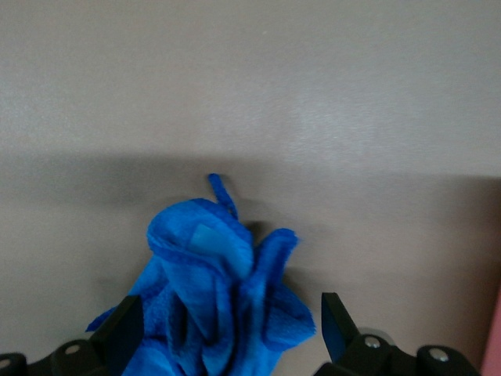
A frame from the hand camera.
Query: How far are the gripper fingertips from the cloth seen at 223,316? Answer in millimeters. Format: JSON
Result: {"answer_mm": 21}
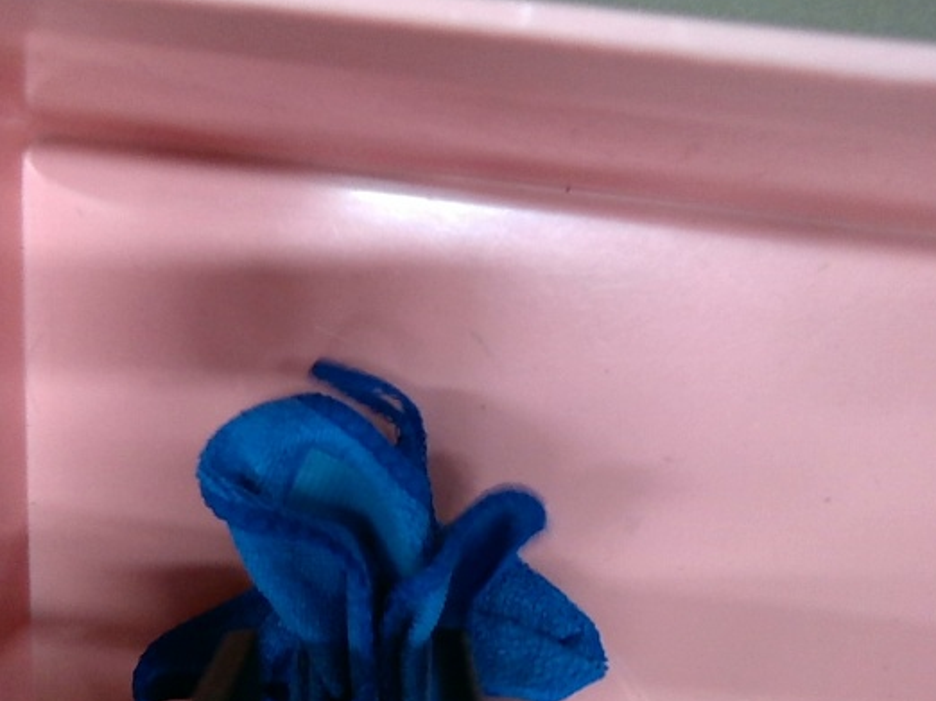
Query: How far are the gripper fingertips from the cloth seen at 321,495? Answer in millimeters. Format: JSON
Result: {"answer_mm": 42}
